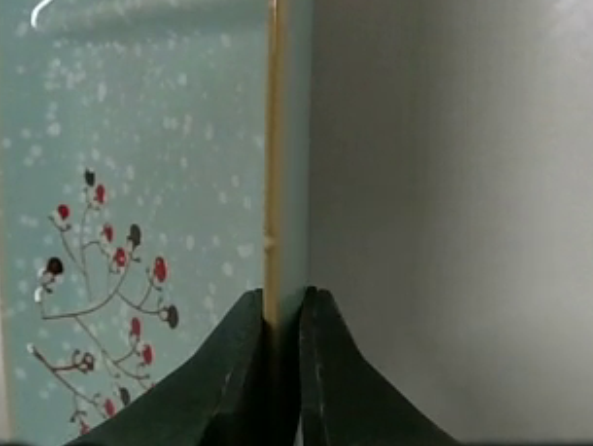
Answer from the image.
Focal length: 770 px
Question: Is the point at (218, 32) less than 27 cm away from where the picture was taken? Write 1 for yes and 0 for no.
Answer: 1

Question: Give the 3D distance separating the point at (94, 147) and the point at (22, 164). (Unit: centimetres)
Answer: roughly 2.7 cm

Question: From the camera, how far is the point at (22, 164), in centimetres?
Answer: roughly 22.0 cm

Question: Looking at this photo, would you say the point at (312, 125) is nearer to the camera than the point at (374, 402)? Write 1 for yes and 0 for no.
Answer: 0

Question: How far away from the viewer does the point at (41, 419) sit, in centimetres?
Answer: roughly 21.2 cm

Question: Not the pixel distance, the real one: how far is the point at (374, 402) from the point at (41, 419), in centimetres?
Answer: roughly 14.9 cm

